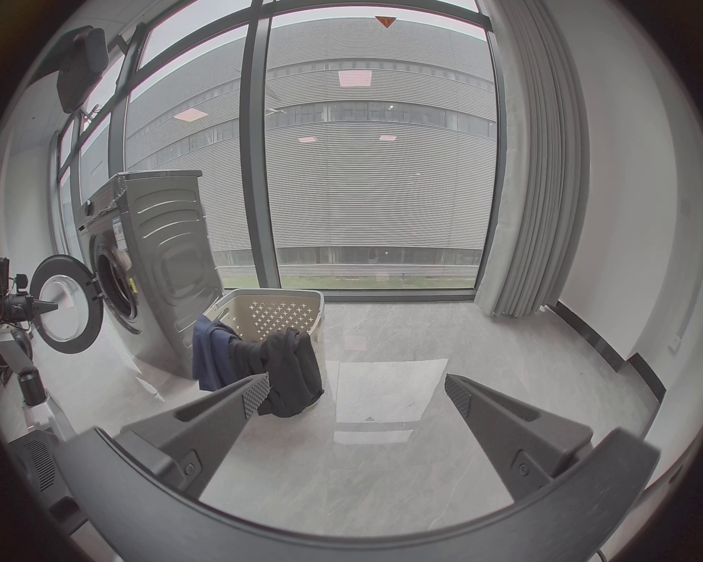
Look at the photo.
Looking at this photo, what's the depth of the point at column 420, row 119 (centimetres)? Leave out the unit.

83.9

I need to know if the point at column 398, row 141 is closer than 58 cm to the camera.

no

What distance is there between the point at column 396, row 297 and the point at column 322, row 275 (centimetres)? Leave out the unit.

50.9

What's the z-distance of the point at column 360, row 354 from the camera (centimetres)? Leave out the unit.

83.4

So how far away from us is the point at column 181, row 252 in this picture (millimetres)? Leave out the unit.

587

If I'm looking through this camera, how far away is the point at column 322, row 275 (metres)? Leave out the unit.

1.257

